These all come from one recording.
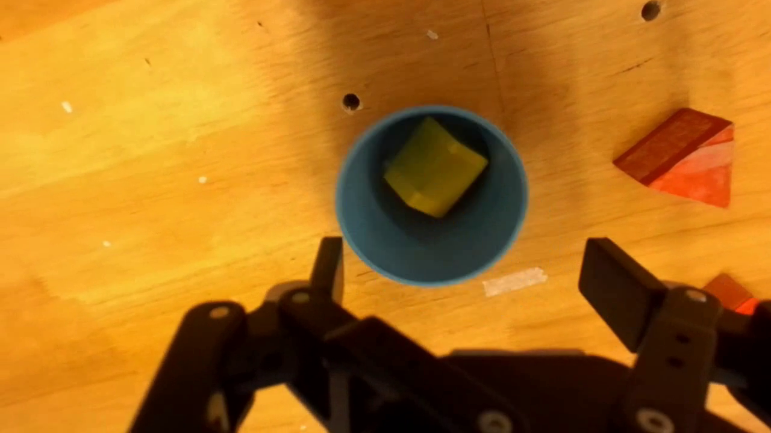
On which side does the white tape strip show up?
right
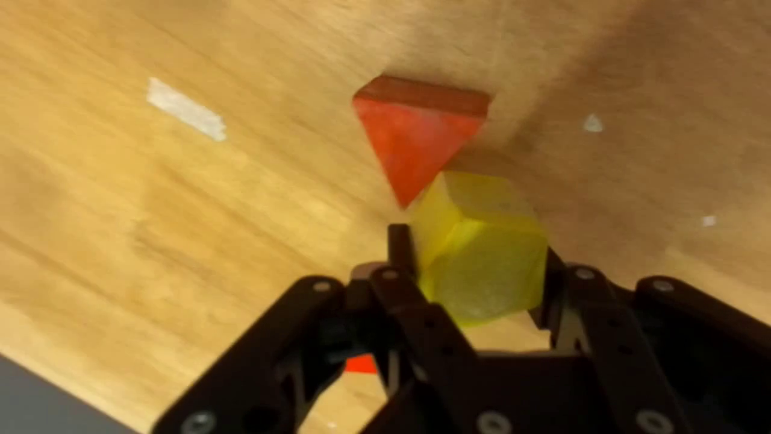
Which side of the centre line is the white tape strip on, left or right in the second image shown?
left
